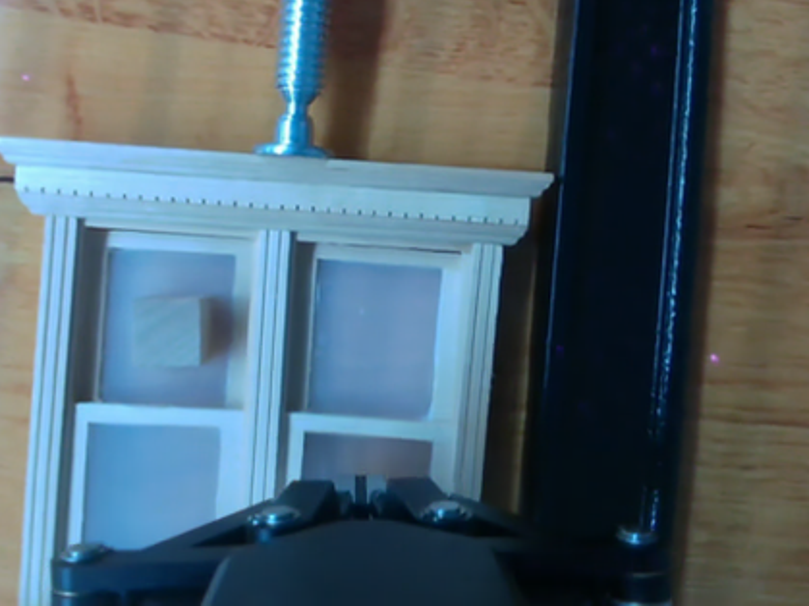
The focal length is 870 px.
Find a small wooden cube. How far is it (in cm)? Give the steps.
Pixel: (170, 317)
Opposite edges: (134, 332), (207, 332)
Span in the image = 207 − 134 = 73 px
Real span ≈ 2.1 cm
Distance = focal length × real span ÷ span in the image = 870 × 2.1 ÷ 73 = 25.0 cm
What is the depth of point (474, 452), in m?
0.269
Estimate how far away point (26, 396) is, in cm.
27.6
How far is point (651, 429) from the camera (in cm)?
26.9
